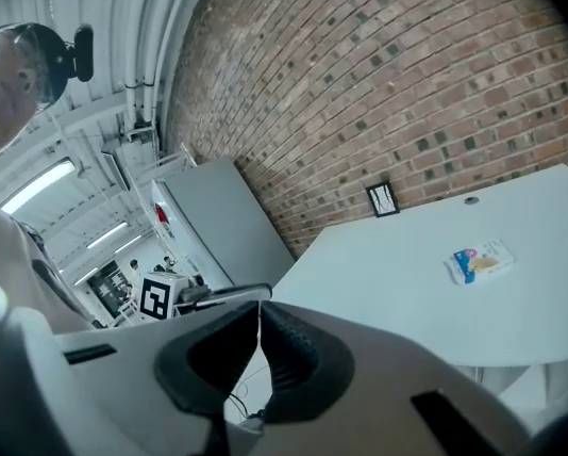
1. Point (315, 85) or point (313, 234): which one is farther away from the camera?
Point (313, 234)
2. Depth of point (352, 303) from the viewer (mm)?
430 mm
3. Tell me which of point (271, 197) and point (332, 176) sits nearer to the lens.
Point (332, 176)
4. Point (194, 243) and point (347, 99): which is further from the camera?
Point (194, 243)
5. How far off is point (271, 197) from point (313, 234) (mm)?
397 mm
